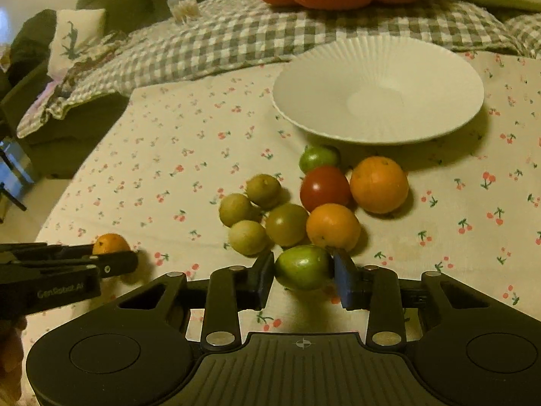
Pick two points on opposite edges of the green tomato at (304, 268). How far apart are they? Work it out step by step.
True size: about 2.2 cm
Opposite edges: (302, 245), (306, 290)
Size in pixels = sqrt((306 - 302)^2 + (290 - 245)^2) = 45 px
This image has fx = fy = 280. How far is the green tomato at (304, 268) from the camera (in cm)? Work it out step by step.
Distance = focal length * true size / size in pixels = 280 * 2.2 / 45 = 13.7 cm
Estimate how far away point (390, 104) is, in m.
0.278
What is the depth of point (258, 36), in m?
0.390
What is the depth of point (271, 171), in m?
0.250
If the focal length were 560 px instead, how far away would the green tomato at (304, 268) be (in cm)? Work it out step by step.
Distance = focal length * true size / size in pixels = 560 * 2.2 / 45 = 27.4 cm
